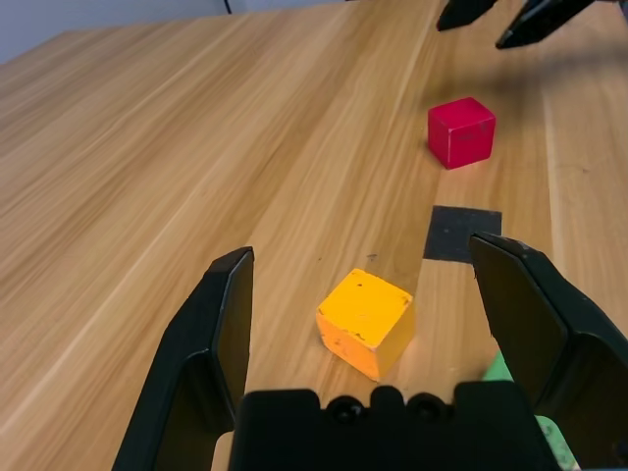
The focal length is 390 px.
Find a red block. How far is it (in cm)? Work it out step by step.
Location: (461, 127)
Endpoints: (428, 142), (495, 122)
Span in pixels = √((495 - 428)² + (142 - 122)²) = 70 px
Real span ≈ 5.7 cm
Depth = focal length × real span / span in pixels = 390 × 5.7 / 70 = 31.8 cm
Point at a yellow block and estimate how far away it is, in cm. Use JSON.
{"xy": [365, 319], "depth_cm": 20.1}
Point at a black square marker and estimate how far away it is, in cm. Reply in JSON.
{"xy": [452, 225], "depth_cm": 28.8}
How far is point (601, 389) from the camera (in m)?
0.072
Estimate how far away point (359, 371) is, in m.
0.220
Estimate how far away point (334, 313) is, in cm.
20.7
